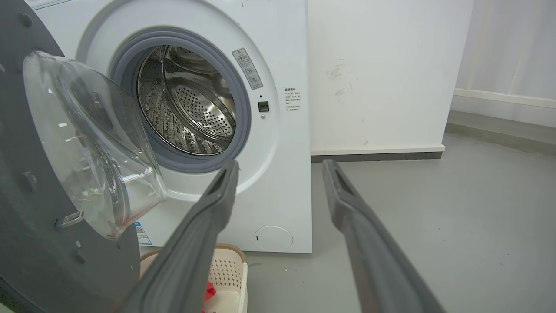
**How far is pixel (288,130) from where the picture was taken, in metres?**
Approximately 0.473 m.

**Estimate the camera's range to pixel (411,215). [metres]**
0.794 m, roughly.

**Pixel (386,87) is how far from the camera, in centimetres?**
About 97.4 cm.

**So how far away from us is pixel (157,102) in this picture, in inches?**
It's roughly 31.4 in from the lens.

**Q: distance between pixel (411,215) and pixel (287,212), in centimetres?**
I'd say 52.2 cm.

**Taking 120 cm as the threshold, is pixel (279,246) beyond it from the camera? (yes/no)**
No.

